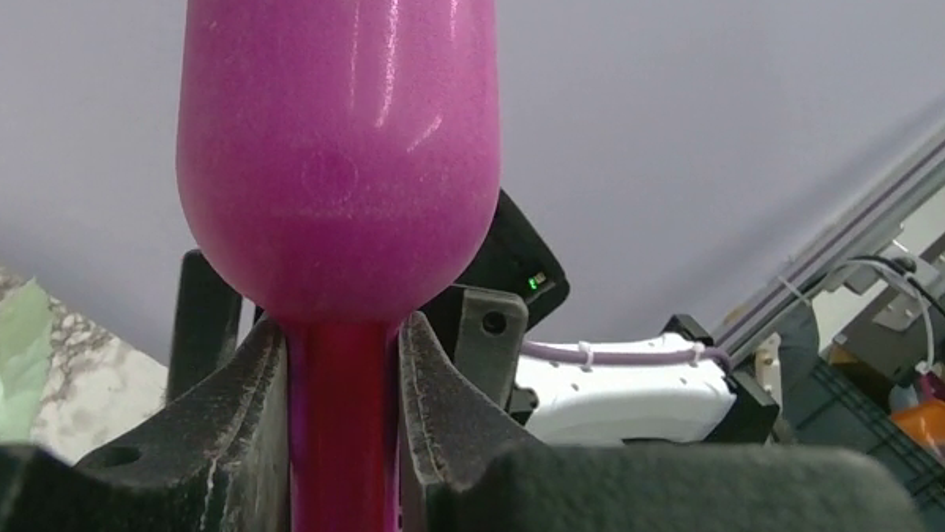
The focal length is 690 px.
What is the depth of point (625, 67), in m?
0.674
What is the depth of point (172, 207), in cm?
74.2
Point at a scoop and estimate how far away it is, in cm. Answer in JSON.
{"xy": [338, 104], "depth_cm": 10.3}
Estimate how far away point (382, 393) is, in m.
0.117
